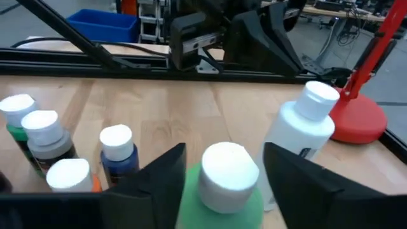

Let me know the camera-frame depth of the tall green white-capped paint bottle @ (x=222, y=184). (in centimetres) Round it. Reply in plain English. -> It's about 9 cm away.
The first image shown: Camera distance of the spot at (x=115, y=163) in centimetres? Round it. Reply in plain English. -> It's about 18 cm away.
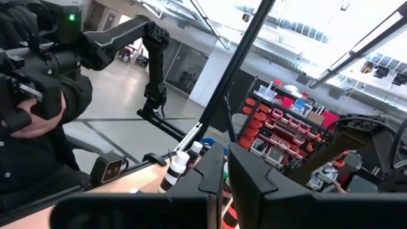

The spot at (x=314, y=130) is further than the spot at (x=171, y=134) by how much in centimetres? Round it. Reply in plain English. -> 128 cm.
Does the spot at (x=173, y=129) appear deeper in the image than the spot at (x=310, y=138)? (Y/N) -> N.
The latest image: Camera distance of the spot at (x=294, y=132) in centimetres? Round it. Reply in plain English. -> 224 cm, roughly.
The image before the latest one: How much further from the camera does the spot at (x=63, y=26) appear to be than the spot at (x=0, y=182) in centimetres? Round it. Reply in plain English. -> 13 cm more distance.
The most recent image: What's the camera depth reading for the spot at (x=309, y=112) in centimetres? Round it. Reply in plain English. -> That's 213 cm.
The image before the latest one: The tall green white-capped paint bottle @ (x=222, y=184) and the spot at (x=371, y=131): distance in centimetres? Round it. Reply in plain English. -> Around 39 cm, point to point.
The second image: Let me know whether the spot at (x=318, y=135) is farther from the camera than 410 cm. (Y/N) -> N.
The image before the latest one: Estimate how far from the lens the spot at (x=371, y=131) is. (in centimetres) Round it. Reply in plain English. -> Close to 36 cm.
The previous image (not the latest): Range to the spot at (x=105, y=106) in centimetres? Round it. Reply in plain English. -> It's 35 cm away.
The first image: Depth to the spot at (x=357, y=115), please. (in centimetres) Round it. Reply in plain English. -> 38 cm or so.
